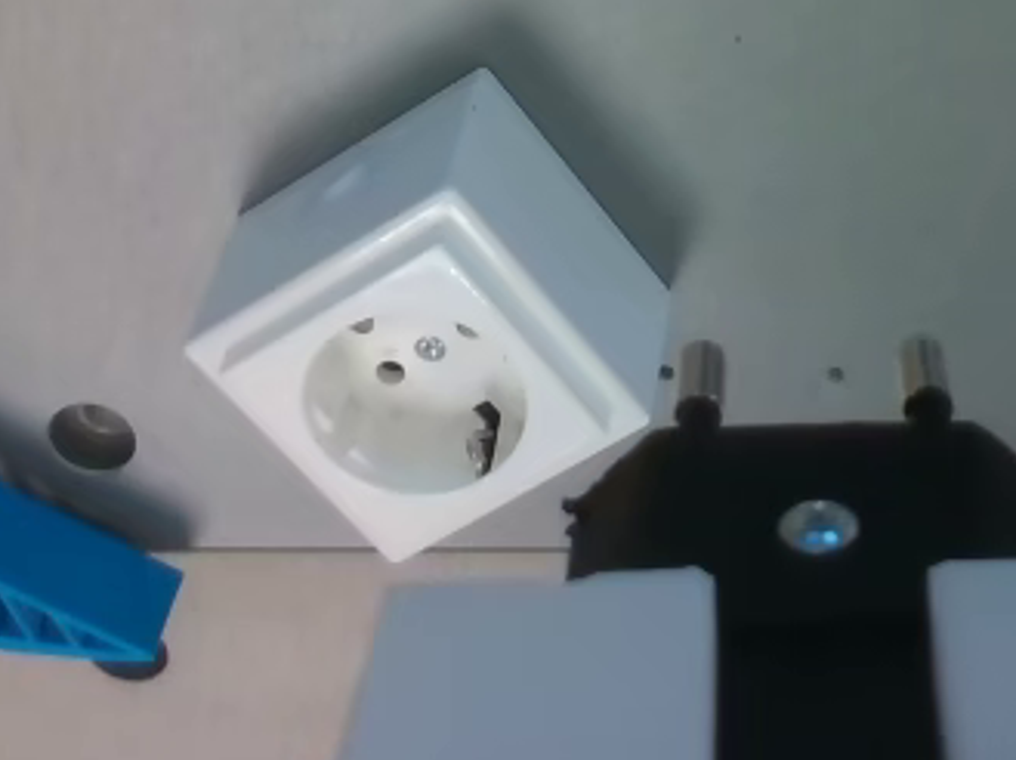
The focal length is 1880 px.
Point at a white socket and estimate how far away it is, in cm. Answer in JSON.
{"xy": [433, 313], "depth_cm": 33.0}
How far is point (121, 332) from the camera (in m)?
0.388
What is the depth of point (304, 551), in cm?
41.7
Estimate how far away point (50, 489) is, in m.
0.408
